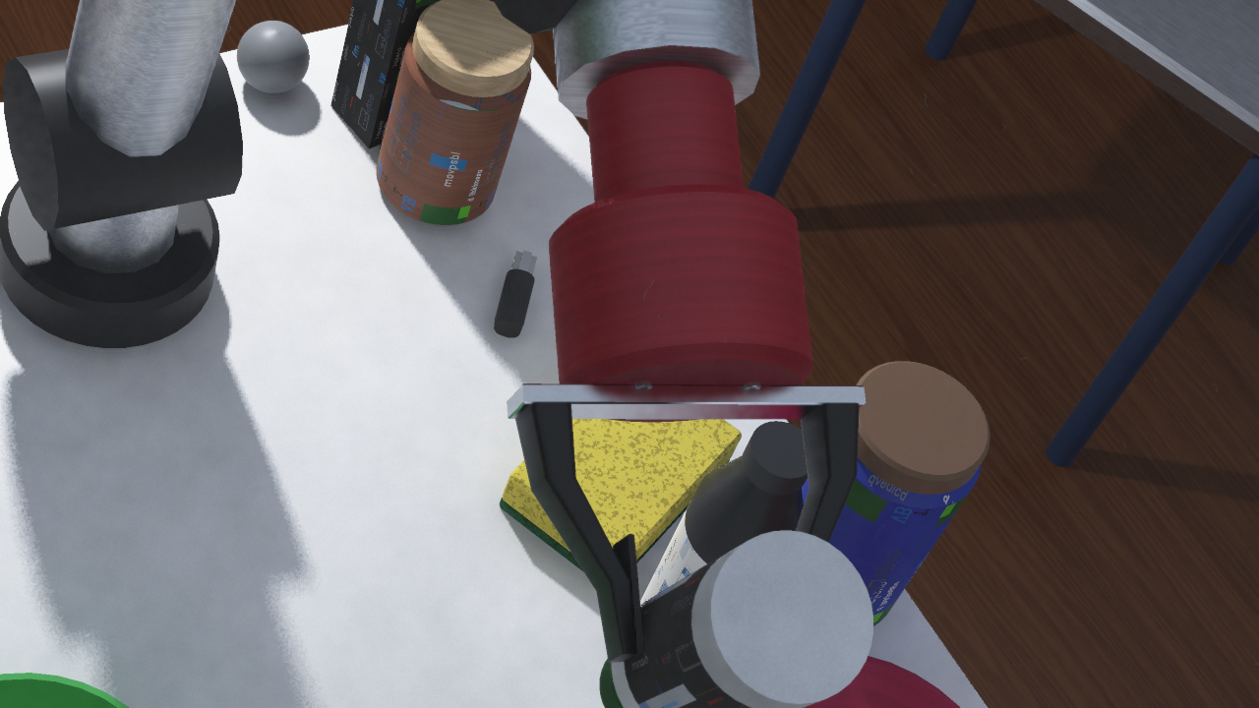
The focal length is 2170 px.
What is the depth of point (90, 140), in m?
0.98
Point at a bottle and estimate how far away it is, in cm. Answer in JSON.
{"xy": [750, 631], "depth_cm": 56.4}
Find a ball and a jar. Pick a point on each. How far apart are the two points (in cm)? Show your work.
Ball: at (272, 56), depth: about 118.1 cm
Jar: at (454, 111), depth: about 110.8 cm
Offset across the image: about 11.1 cm
Depth offset = 118.1 - 110.8 = 7.3 cm
Total distance = sqrt(offset across the image^2 + depth offset^2) = sqrt(11.1^2 + 7.3^2) = 13.3 cm
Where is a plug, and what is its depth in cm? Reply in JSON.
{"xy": [515, 295], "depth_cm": 114.9}
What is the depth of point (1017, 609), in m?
1.95
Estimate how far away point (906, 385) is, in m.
1.01
